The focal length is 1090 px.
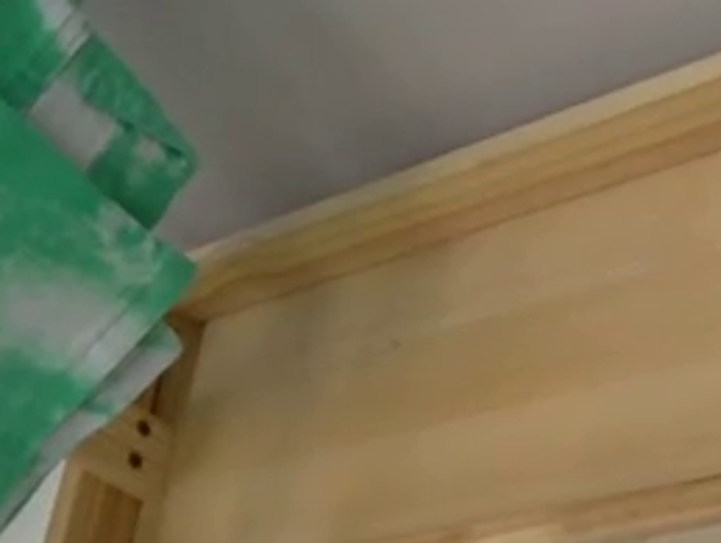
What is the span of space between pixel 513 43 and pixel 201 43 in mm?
161

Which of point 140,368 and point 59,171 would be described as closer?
point 59,171

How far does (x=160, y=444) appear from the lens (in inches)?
26.38

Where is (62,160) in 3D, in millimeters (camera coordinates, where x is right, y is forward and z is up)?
(-111, 440, 40)

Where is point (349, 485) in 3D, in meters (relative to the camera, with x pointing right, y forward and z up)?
(-0.005, 0.568, -0.113)

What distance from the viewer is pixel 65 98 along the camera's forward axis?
0.451m

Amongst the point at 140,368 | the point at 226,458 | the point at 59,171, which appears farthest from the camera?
the point at 226,458

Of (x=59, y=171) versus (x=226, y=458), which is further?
(x=226, y=458)

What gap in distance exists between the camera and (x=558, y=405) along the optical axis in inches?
20.27

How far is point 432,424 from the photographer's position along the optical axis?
0.557 m

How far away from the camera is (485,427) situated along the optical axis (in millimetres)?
534

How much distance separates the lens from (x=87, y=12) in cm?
59.3

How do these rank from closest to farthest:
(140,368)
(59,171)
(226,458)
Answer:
1. (59,171)
2. (140,368)
3. (226,458)

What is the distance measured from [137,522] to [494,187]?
286mm

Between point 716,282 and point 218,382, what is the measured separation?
1.047 feet

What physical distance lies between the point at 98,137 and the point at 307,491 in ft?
0.732

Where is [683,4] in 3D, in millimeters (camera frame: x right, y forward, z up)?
(154, 524, 126)

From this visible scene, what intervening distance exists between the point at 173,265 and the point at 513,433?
17.7cm

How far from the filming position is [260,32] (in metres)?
0.585

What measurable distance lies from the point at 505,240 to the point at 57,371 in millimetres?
252

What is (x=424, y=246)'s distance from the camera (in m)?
0.635

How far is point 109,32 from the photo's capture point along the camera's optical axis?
601 mm
